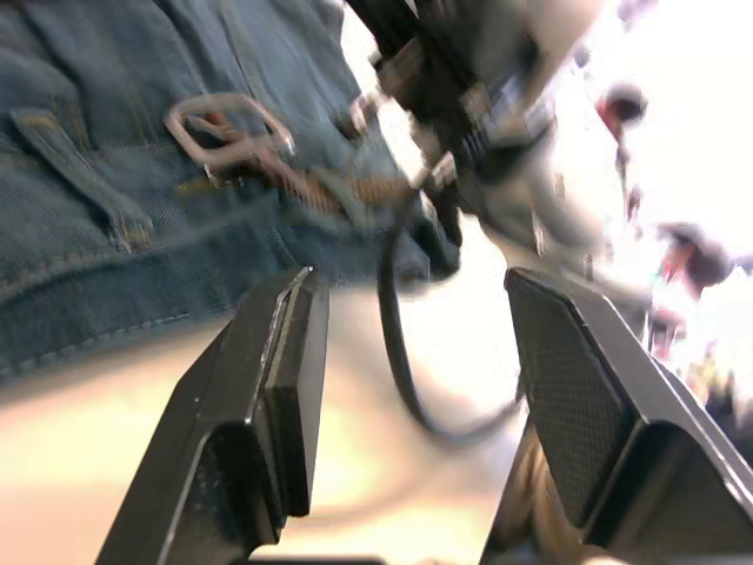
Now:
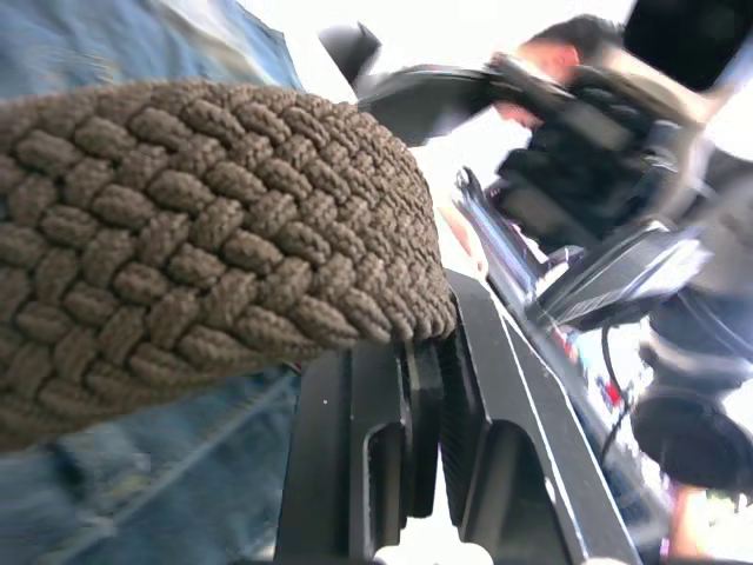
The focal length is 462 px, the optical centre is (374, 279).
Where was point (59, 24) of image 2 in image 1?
out of view
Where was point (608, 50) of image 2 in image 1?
out of view
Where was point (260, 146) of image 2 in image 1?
out of view
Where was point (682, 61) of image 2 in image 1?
out of view
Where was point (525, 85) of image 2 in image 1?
out of view
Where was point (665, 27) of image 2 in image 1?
out of view
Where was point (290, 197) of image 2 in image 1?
out of view
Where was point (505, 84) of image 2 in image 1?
out of view
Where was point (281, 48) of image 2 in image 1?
out of view
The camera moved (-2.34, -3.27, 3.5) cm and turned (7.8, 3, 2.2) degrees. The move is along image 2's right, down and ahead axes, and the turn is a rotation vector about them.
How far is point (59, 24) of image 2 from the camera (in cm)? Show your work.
In image 1: out of view, so can't triangulate
Depth ≈ 20.9 cm
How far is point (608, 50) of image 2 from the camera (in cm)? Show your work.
In image 1: out of view, so can't triangulate
Depth ≈ 15.8 cm
